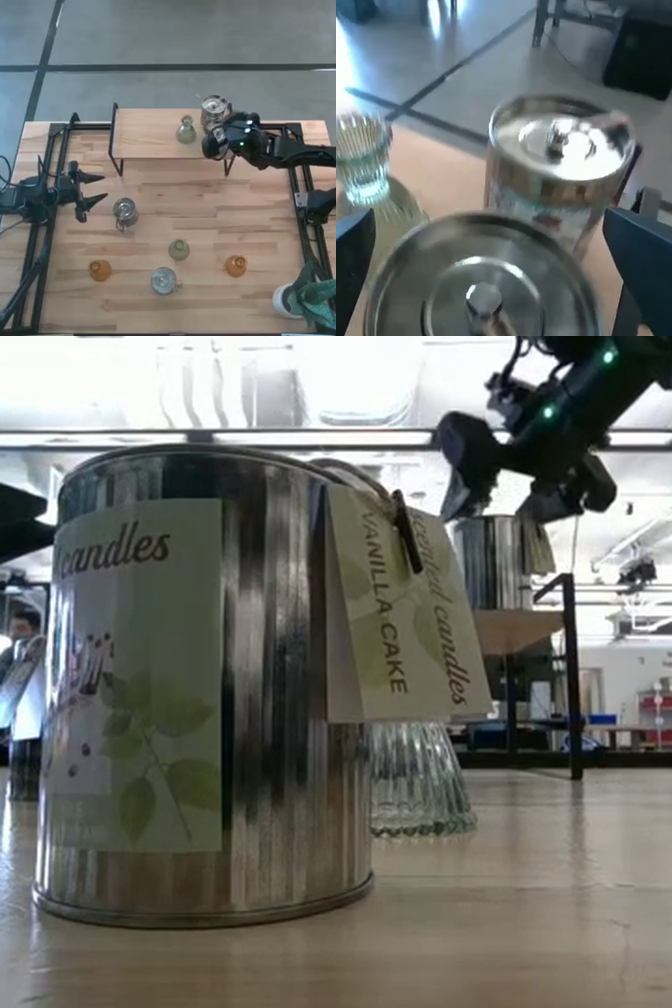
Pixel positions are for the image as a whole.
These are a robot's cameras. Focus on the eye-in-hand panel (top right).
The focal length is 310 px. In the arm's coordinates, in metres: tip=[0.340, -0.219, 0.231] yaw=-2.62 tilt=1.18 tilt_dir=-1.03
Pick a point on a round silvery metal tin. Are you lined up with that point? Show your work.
Round silvery metal tin: pixel (484, 280)
Going straight down, the gripper lands at: (497, 237)
Error right in the picture ≈ -0.005 m
Error up in the picture ≈ -0.016 m
Picture right, in the arm's axes = (cos(yaw), sin(yaw)) = (cos(-2.62), sin(-2.62)) = (-0.867, -0.498)
Picture up, in the arm's axes = (-sin(yaw), cos(yaw)) = (0.498, -0.867)
Move = error right × picture right + error up × picture up = -0.005 × (-0.867, -0.498) + (-0.016) × (0.498, -0.867) = (-0.004, 0.016) m
New position = tip + move = (0.340, -0.219) + (-0.004, 0.016) = (0.336, -0.203) m
Length of the move = √((-0.004)² + 0.016²) = 0.016 m
Lined up (within 0.02 m)? 0.016 < 0.02, so yes
